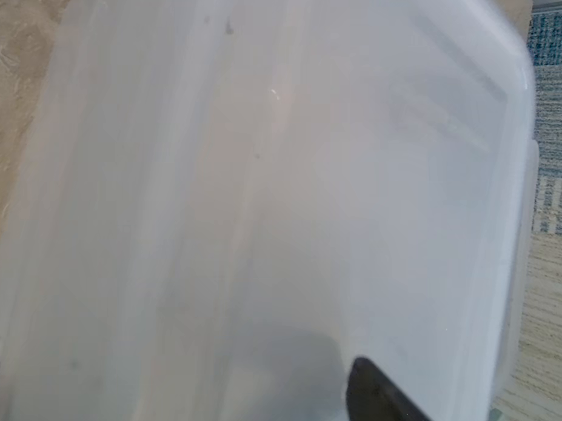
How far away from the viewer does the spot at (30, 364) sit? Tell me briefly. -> Roughly 78mm from the viewpoint.
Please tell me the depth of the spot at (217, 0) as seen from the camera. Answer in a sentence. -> I'd say 65mm.
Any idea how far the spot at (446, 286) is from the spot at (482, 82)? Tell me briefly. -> Approximately 62mm.
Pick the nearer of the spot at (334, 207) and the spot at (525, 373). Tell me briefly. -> The spot at (334, 207), by the look of it.
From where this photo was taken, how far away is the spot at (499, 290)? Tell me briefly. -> 162mm, roughly.
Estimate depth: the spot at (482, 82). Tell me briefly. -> Roughly 147mm from the viewpoint.
